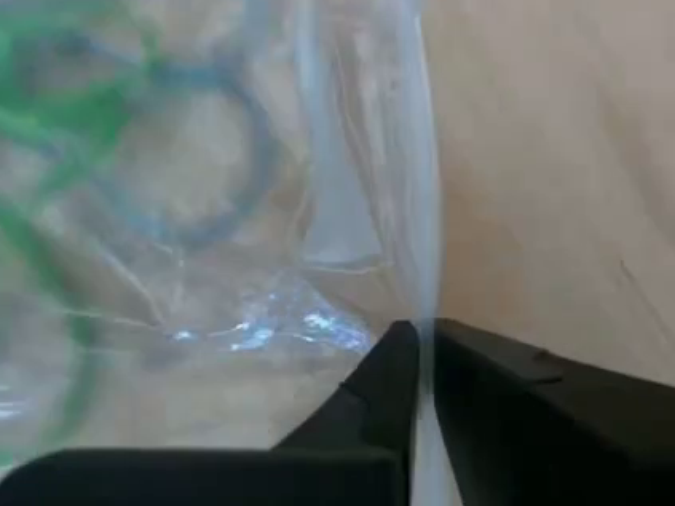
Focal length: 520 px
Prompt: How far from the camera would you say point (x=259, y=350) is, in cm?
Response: ~12.1cm

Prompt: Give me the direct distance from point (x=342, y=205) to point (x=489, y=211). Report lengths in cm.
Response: ~3.4cm

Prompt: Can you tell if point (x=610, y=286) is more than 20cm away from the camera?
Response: No

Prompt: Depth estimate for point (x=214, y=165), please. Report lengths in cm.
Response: ~12.1cm

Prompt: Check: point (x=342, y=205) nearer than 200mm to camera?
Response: Yes

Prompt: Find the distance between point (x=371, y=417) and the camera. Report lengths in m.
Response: ~0.065m

